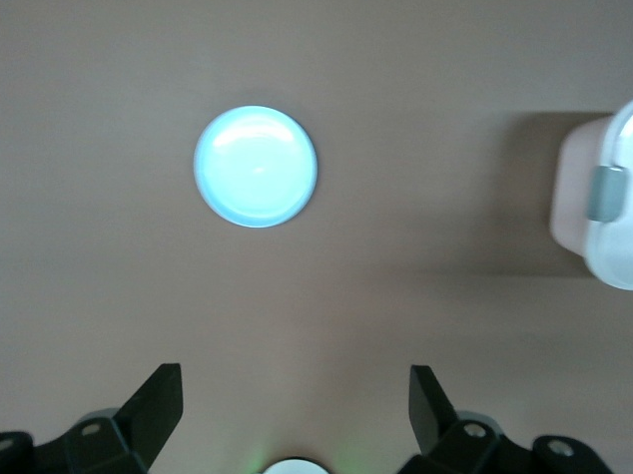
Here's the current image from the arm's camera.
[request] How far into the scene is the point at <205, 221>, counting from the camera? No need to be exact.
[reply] It's 64 cm away.
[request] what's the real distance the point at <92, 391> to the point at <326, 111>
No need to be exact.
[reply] 65 cm or so.
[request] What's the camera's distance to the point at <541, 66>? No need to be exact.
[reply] 56 cm from the camera.
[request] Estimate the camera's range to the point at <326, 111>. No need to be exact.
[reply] Somewhere near 59 cm.
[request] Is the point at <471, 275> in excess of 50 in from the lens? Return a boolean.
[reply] false
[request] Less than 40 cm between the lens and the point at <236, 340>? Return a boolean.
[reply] false
